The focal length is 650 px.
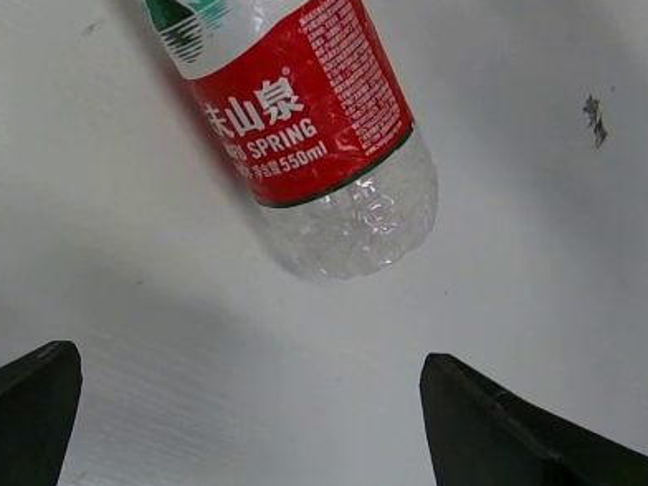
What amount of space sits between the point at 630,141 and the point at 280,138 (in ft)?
0.900

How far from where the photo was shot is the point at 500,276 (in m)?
0.344

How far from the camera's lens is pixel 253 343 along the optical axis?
0.262 meters

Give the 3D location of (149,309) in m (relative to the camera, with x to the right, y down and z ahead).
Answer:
(-0.064, 0.025, 0.234)

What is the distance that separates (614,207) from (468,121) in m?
0.132

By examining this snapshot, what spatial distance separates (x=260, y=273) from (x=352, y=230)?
57 mm

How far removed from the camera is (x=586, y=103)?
0.367 m

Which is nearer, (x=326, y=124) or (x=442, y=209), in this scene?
(x=326, y=124)

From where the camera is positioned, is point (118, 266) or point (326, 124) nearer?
point (326, 124)

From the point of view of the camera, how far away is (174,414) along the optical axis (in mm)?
244

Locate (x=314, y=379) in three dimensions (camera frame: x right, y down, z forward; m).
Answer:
(-0.004, 0.060, 0.282)

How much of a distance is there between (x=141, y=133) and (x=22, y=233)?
0.053 meters

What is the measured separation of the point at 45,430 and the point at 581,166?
1.068ft

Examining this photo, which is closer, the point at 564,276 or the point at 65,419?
the point at 65,419

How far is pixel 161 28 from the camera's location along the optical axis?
19.5 cm

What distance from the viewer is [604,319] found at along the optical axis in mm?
403

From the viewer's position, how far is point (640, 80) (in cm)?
39.3

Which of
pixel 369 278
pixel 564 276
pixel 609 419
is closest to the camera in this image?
pixel 369 278

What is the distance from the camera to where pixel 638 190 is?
407mm

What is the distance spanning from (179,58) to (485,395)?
0.140 metres

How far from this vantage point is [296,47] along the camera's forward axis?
189 millimetres

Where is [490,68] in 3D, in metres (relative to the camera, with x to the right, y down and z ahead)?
(0.078, -0.082, 0.322)

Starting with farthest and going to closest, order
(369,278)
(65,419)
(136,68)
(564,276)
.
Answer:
(564,276)
(369,278)
(136,68)
(65,419)
